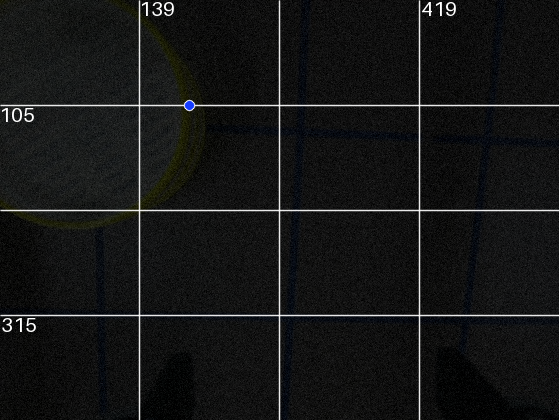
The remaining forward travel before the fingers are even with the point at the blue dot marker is 22cm.
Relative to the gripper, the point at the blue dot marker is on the left.
